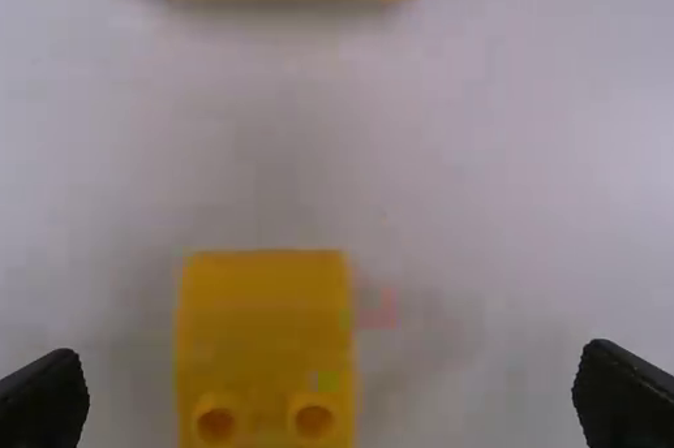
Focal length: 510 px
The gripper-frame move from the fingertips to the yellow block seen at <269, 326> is 10 mm left, 15 mm up and 4 mm back.
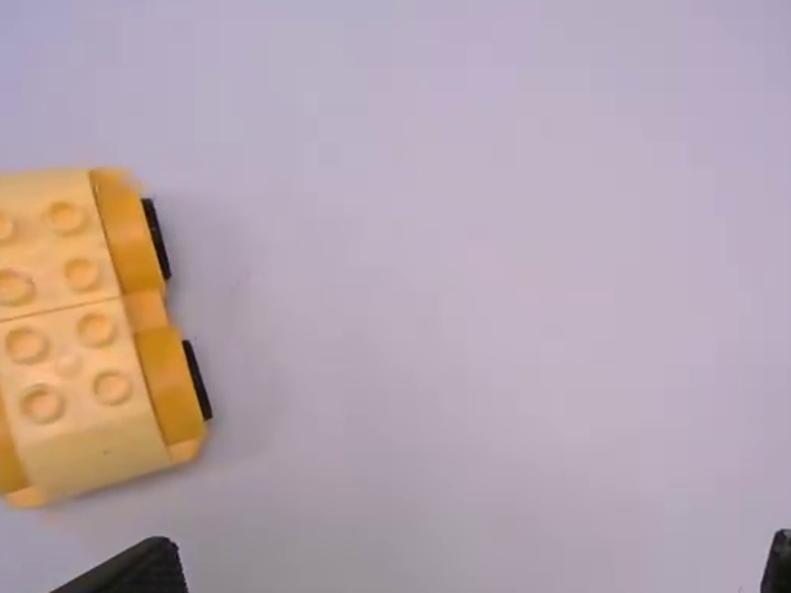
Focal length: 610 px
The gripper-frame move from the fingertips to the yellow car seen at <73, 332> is 105 mm left, 7 mm up and 73 mm forward.
